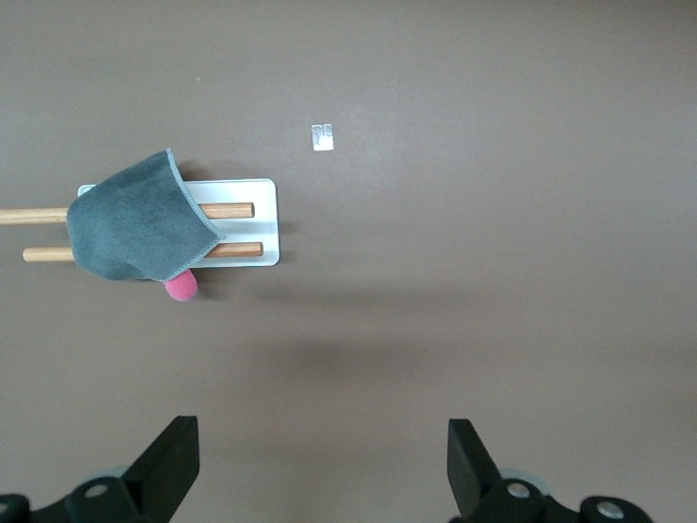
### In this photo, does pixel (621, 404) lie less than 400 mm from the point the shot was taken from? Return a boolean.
false

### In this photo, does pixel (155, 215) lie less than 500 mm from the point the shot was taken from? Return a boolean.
true

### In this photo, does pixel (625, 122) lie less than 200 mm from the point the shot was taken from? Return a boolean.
false

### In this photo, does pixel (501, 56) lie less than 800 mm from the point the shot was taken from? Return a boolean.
true

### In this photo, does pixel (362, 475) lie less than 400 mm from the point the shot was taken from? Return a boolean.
false

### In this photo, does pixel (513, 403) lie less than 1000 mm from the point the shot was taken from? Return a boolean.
true

